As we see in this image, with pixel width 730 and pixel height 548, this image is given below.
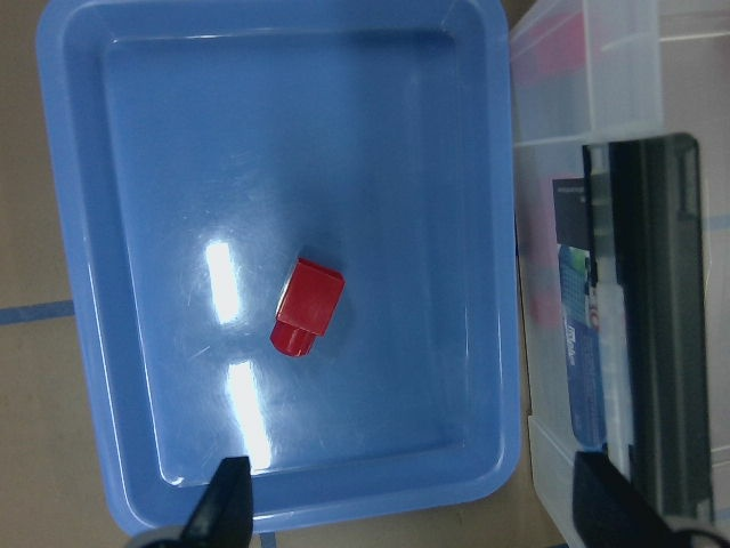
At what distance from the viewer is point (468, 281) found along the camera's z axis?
354 millimetres

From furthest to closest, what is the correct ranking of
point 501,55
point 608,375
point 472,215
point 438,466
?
1. point 438,466
2. point 472,215
3. point 501,55
4. point 608,375

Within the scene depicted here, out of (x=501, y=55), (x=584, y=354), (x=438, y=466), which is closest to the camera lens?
(x=584, y=354)

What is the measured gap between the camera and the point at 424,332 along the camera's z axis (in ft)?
1.172

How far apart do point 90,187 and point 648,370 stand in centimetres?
29.0

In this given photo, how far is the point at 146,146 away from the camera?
0.316 metres

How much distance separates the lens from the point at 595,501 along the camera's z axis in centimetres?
13.0

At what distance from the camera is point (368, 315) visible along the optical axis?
35.1 cm

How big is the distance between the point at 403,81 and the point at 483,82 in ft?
0.163

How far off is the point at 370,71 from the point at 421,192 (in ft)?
0.267

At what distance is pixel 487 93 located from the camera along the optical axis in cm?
31.5

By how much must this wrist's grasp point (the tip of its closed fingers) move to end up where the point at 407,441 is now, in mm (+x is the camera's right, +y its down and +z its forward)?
(15, 57, 208)

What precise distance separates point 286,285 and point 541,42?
191mm

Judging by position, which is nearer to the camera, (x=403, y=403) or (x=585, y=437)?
(x=585, y=437)

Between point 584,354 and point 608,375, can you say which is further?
point 584,354

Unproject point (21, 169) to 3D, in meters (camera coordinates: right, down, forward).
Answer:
(-0.204, -0.063, 0.310)

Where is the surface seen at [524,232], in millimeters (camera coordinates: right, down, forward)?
(97, -27, 330)

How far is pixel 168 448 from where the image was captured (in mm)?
345

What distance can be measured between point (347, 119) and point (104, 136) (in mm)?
143

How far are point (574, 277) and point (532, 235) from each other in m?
0.077

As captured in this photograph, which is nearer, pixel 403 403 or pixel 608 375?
pixel 608 375

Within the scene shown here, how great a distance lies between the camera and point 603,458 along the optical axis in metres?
0.138

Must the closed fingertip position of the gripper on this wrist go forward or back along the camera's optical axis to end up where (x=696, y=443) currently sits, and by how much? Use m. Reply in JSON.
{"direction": "forward", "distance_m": 0.034}

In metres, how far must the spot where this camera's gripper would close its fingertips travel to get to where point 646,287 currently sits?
0.105

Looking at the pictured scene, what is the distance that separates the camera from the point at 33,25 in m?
0.300

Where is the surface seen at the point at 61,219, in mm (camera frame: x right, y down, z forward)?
(-169, -31, 290)

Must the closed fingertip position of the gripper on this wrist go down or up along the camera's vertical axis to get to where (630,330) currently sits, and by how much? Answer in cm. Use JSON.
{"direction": "up", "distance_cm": 3.7}
